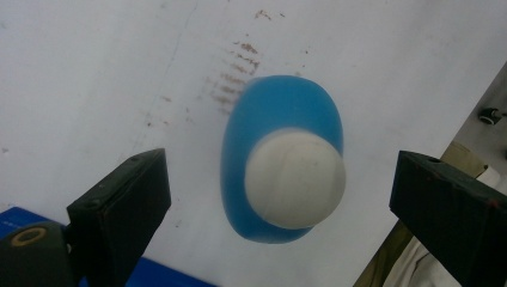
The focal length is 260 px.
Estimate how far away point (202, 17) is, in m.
0.245
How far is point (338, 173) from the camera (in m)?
0.076
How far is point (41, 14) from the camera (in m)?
0.238
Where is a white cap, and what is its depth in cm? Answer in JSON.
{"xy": [294, 176], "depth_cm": 7.3}
